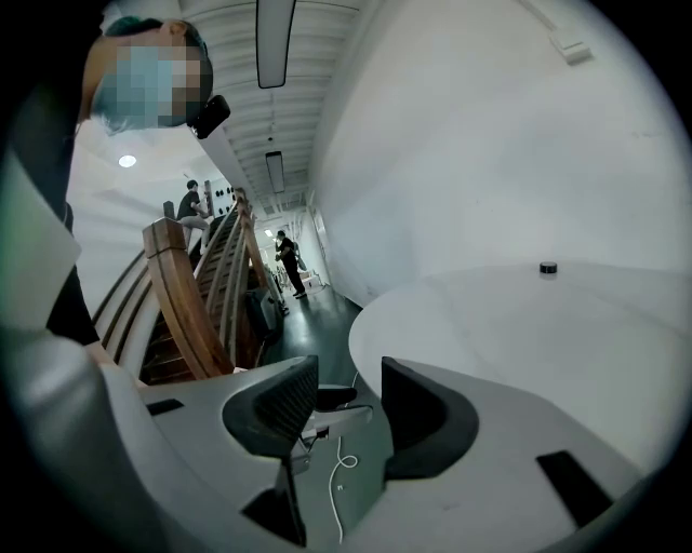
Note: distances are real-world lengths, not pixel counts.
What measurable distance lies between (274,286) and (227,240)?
1748 mm

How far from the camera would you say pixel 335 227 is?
2294mm

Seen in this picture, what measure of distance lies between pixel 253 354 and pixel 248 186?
2.692m

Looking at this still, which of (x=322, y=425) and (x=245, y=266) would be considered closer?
(x=322, y=425)

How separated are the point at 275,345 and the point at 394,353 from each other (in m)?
2.157

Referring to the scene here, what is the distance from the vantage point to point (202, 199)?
3385 mm

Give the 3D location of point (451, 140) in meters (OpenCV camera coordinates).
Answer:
(0.416, -0.544, 0.473)

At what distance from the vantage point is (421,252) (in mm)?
885

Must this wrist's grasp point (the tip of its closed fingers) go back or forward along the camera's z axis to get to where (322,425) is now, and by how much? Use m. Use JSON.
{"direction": "forward", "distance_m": 0.060}

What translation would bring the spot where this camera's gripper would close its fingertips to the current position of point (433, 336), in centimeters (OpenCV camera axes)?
(14.8, 4.7, 13.7)

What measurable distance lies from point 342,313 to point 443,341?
230.0 cm

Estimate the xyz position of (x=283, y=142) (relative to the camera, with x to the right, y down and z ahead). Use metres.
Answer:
(-0.905, -1.912, 1.836)

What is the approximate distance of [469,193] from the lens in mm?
505

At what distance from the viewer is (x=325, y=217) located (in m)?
2.621

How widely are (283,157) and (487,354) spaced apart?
3111 mm

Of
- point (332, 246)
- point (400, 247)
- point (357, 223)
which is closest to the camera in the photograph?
point (400, 247)

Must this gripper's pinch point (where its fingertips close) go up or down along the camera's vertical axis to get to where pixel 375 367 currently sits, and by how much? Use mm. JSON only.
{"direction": "down", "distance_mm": 77}

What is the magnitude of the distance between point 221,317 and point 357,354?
1.292m

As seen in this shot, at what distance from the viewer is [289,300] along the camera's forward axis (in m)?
3.898

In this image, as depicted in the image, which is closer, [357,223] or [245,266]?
[357,223]

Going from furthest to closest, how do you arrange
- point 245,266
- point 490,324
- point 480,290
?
point 245,266, point 480,290, point 490,324

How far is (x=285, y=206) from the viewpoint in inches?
157.79

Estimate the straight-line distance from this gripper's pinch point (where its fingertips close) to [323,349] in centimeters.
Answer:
173.9

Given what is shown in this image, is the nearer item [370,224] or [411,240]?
[411,240]

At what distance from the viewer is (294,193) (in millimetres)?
3566

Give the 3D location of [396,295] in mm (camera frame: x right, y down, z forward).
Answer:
(143, 56, 464)

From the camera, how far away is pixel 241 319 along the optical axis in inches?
57.45
